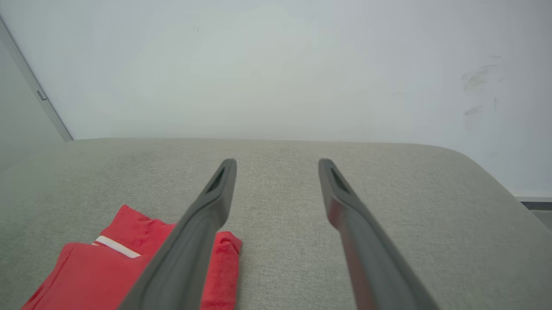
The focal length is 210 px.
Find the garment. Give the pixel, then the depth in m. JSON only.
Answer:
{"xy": [99, 276], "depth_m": 0.222}

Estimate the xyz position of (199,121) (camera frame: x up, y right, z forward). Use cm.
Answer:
(10.5, -25.5, 71.2)

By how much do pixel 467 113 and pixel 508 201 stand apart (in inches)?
13.88

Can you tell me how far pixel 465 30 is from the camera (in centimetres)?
47.4

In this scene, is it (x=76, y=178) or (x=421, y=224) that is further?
(x=76, y=178)

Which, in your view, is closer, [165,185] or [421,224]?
[421,224]

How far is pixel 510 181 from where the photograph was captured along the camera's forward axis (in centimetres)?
65.4

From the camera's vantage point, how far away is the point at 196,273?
6.1cm

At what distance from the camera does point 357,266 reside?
6.5cm

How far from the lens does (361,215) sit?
0.246ft

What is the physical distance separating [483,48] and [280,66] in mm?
497

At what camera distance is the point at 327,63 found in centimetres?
55.8

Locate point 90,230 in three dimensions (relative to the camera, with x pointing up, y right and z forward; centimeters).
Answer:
(-11.2, -26.5, 29.4)

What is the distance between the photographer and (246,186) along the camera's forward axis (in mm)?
356

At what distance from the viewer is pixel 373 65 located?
54.4 cm

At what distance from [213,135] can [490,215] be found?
70.1 centimetres

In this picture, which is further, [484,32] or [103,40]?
[103,40]

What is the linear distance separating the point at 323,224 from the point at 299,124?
1.371 ft
